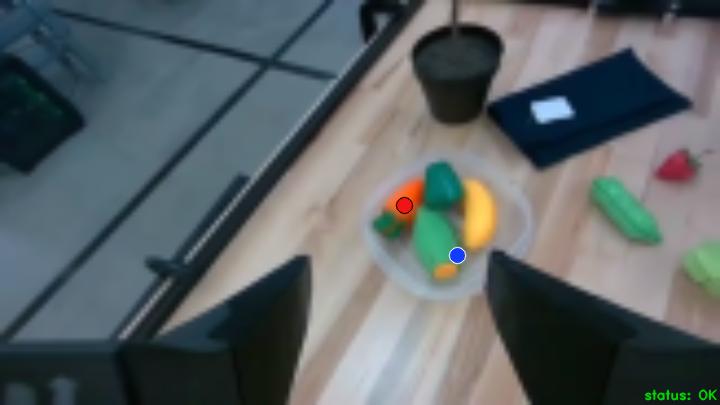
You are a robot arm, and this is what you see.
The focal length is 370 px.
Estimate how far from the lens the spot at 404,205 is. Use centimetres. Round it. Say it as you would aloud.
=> forty-four centimetres
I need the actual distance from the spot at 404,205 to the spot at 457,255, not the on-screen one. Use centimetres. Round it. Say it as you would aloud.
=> nine centimetres
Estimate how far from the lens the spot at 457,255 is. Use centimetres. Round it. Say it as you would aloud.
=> thirty-nine centimetres
